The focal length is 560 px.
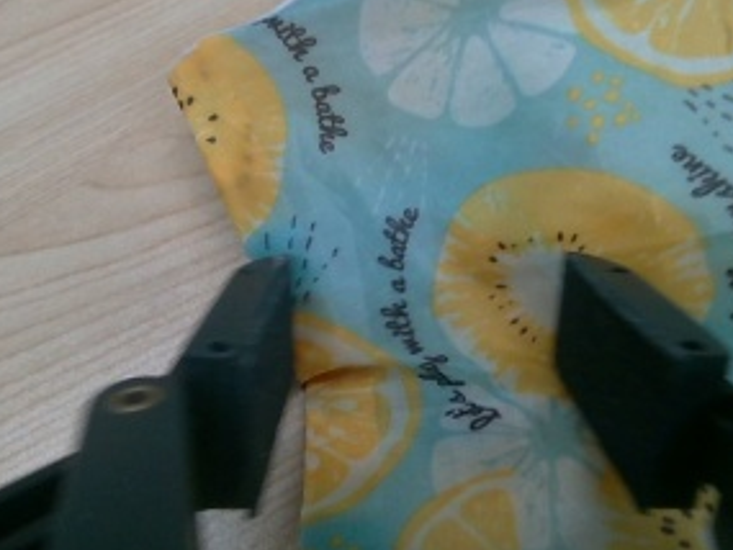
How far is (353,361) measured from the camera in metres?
0.10

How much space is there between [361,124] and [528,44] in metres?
0.04

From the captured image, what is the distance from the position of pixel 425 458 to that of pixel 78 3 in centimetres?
13.8

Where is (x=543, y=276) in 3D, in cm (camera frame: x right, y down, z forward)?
(3.1, 0.0, 9.7)

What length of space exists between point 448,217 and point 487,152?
1.4 centimetres

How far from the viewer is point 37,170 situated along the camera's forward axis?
0.13m

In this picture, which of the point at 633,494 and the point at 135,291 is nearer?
the point at 633,494

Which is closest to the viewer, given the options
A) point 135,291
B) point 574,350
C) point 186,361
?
point 186,361

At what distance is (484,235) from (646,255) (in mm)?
28

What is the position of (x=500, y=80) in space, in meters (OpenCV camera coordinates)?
(0.025, -0.036, 0.104)

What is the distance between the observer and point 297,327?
0.10 metres

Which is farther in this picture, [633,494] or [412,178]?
[412,178]

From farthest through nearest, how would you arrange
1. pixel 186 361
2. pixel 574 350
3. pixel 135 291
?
pixel 135 291 → pixel 574 350 → pixel 186 361

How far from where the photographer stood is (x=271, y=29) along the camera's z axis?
4.25 inches

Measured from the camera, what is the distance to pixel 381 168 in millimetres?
100

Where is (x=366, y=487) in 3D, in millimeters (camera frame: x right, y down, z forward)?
(0, 34, 89)

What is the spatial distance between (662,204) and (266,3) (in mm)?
104

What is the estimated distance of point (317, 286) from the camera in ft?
0.32

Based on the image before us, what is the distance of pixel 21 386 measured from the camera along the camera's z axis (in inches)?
4.53

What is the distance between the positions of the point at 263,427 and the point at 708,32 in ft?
0.36

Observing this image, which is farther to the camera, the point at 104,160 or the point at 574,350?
the point at 104,160

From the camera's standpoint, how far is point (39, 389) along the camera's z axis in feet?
0.38

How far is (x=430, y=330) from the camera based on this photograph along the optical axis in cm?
9.5
